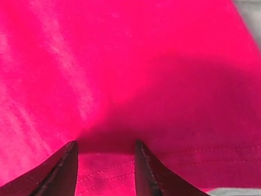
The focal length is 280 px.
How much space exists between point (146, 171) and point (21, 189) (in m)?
0.044

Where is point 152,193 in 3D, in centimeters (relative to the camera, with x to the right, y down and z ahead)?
(0.6, 2.8, 8.0)

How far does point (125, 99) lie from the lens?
0.435 ft

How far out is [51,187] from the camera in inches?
3.50

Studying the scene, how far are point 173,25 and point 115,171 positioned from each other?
0.291 ft

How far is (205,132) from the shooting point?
13.1 cm

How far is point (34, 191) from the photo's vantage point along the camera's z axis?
0.081 m

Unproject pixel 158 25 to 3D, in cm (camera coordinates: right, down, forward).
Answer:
(1.1, -2.8, 11.2)

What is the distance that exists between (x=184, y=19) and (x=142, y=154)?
57 mm

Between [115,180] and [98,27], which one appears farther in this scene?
[115,180]

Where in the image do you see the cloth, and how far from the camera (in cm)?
(59, 36), 12.6 cm

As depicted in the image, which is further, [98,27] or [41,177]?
[98,27]

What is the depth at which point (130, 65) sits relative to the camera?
4.88 inches

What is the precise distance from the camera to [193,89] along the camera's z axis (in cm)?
12.1

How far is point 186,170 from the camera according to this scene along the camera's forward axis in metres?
0.143

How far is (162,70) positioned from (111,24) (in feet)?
0.095

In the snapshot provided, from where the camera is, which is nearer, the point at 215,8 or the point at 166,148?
the point at 215,8

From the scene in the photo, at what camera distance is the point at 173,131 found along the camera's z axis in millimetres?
134
